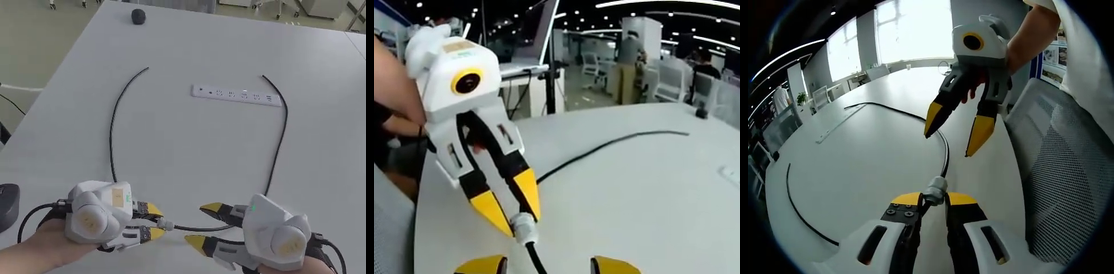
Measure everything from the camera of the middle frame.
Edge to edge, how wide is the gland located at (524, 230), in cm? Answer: I'd say 2.1 centimetres.
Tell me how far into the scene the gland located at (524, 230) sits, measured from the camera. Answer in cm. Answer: The camera is 16.2 centimetres from the gland located at (524, 230).
